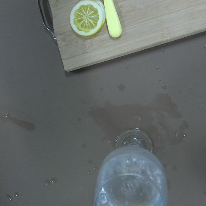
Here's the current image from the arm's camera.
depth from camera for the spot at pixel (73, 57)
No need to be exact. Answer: Approximately 36 cm
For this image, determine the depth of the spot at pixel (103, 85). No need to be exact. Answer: Approximately 37 cm
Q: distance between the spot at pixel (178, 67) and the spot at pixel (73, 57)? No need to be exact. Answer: Approximately 19 cm
